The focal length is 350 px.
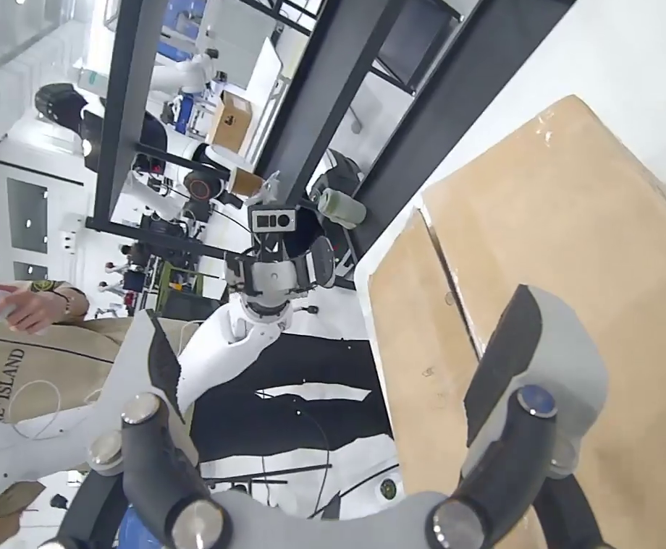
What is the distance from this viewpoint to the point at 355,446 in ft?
4.401

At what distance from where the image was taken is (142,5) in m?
0.461

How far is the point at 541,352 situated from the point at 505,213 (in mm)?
187

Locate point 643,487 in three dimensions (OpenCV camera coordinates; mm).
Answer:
(138, 95, 141)

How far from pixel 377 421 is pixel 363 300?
22.73 inches

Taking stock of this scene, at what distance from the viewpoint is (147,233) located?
2.378ft

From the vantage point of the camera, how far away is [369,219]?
1067 mm

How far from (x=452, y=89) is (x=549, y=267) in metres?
0.839

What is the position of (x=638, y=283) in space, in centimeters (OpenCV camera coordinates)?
(15.2, 0.5, 16.3)

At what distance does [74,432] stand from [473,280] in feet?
1.913

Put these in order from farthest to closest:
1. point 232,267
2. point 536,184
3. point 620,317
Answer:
point 232,267, point 536,184, point 620,317

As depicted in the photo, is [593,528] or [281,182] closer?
[593,528]

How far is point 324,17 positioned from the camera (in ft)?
2.486

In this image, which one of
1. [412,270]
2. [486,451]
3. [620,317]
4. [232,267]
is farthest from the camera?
[232,267]

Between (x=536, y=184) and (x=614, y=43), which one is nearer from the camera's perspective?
(x=536, y=184)

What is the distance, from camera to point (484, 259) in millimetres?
244

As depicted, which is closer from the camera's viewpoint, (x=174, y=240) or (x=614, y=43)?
(x=614, y=43)

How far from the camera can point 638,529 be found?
0.139m

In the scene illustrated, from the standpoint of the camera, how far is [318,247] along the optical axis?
430mm

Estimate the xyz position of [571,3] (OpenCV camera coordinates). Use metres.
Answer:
(0.464, -0.530, 0.619)

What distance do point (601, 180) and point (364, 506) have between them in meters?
0.876

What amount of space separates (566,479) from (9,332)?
811 millimetres

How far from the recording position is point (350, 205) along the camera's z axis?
1034 mm
